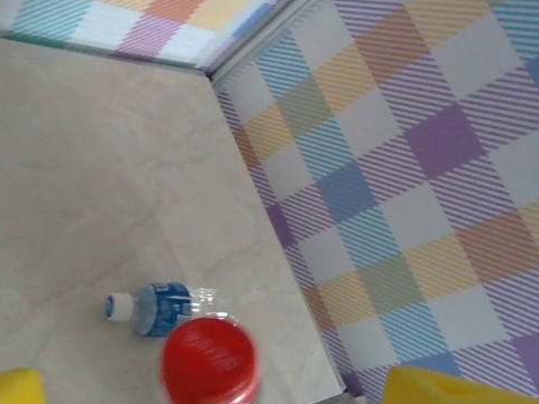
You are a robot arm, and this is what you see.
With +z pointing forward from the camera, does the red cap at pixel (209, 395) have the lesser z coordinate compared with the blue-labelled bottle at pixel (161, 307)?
yes

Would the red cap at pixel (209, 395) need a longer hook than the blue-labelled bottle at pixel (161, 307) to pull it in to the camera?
no

